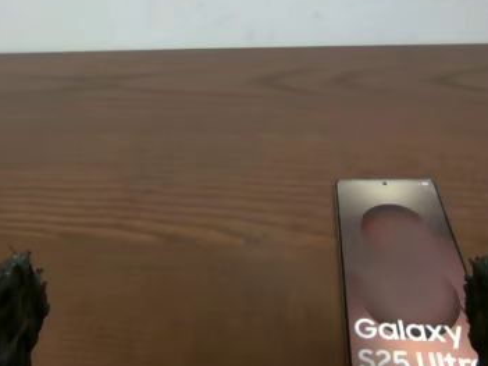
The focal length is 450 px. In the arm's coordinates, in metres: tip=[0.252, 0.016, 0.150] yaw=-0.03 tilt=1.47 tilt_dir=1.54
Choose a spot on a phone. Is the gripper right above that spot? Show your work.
Phone: at (405, 270)
Going straight down, the gripper lands: below the image
Gap right in the image ≈ 0.095 m
Gap up in the image ≈ 0.128 m
Image right, in the arm's axes = (cos(yaw), sin(yaw)) = (cos(-0.03), sin(-0.03)) = (1.000, -0.030)
Image up, in the arm's axes = (-sin(yaw), cos(yaw)) = (0.030, 1.000)
Move = gap right × image right + gap up × image up = 0.095 × (1.000, -0.030) + 0.128 × (0.030, 1.000) = (0.099, 0.125) m
Goal = tip + move = (0.252, 0.016) + (0.099, 0.125) = (0.351, 0.141) m
Length of the move = √(0.099² + 0.125²) = 0.159 m
Lined up (within 0.02 m)? 0.159 ≥ 0.02, so no
